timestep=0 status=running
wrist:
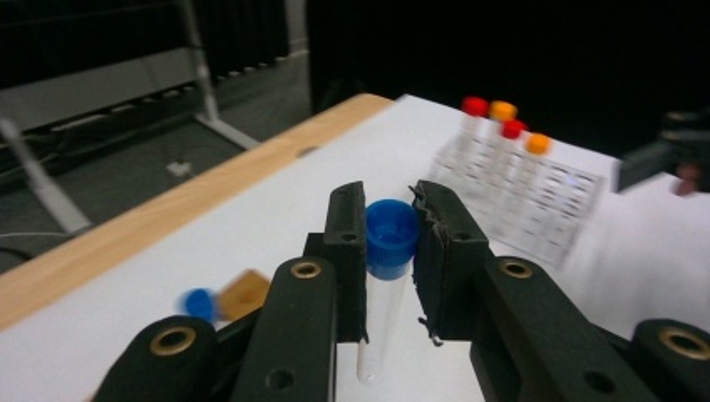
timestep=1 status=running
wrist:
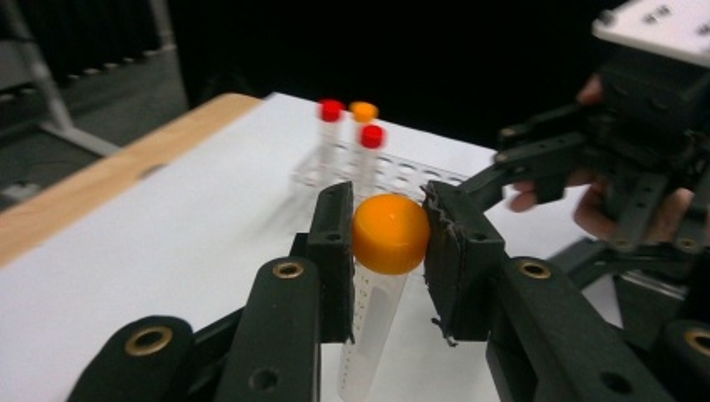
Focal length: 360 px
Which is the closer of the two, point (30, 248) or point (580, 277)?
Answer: Point (580, 277).
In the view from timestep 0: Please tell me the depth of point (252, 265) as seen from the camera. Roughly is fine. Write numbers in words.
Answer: Fourteen inches.
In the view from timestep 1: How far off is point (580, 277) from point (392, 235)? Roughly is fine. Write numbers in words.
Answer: Four inches.
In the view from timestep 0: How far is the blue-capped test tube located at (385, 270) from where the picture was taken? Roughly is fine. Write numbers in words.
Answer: Four inches.
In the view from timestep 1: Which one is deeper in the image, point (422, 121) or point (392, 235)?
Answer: Point (422, 121).
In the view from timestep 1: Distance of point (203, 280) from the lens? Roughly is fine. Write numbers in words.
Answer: Twelve inches.
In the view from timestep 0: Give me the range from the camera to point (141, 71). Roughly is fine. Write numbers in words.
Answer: Fifty-nine inches.
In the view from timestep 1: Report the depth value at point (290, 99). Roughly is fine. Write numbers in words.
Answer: Twenty-four inches.
